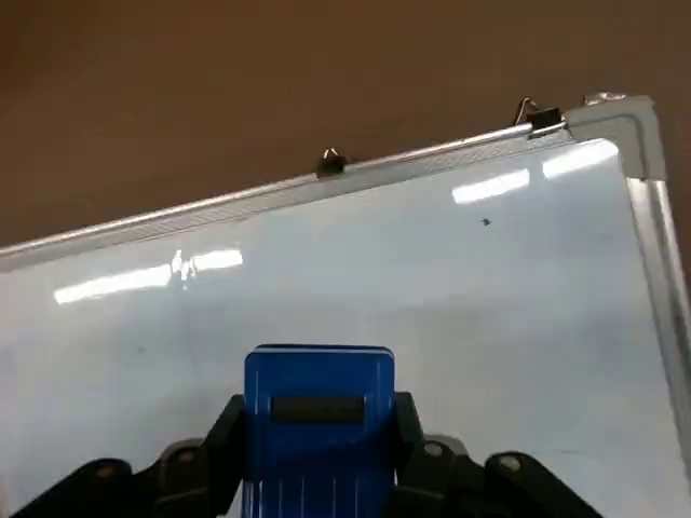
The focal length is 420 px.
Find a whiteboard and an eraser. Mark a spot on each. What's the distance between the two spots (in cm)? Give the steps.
Whiteboard: pixel (432, 270), depth ≈ 23.8 cm
Eraser: pixel (320, 416), depth ≈ 13.0 cm
Difference in the image plane ≈ 7.1 cm
Depth difference = 23.8 - 13.0 = 10.8 cm
Distance = sqrt(difference in the image plane^2 + depth difference^2) = sqrt(7.1^2 + 10.8^2) = 12.9 cm
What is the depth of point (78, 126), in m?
0.270
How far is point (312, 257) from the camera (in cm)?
24.6
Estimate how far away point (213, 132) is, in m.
0.260
